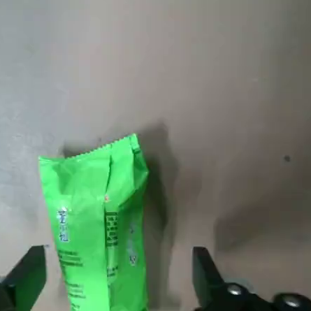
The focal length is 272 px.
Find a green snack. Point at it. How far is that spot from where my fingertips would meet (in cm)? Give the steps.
Where the fingertips would meet: at (120, 251), depth ≈ 15.6 cm
Green snack: at (96, 218), depth ≈ 12.5 cm
Forward = object depth − fingertip depth = 12.5 − 15.6 = -3.1 cm
Right of the fingertips ≈ -1.0 cm
Down from the fingertips ≈ -2.6 cm
Total distance = √(forward² + right² + down²) = √((-3.1)² + (-1.0)² + (-2.6)²) = 4.2 cm
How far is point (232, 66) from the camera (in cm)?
13.8
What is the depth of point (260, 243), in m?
0.157
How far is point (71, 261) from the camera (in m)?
0.131
